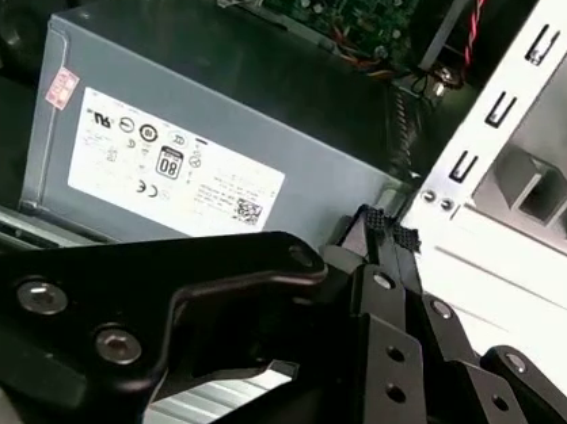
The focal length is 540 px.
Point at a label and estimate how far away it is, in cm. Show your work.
Location: (136, 161)
Edge pixels: (76, 136), (268, 214)
Size in pixels = sqrt((268 - 76)**2 + (214 - 136)**2) = 207 px
Actual size ~ 7.7 cm
Depth = focal length * actual size / size in pixels = 540 * 7.7 / 207 = 20.1 cm
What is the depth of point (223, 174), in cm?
20.5
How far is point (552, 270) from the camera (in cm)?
40.6
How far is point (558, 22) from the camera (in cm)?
15.7
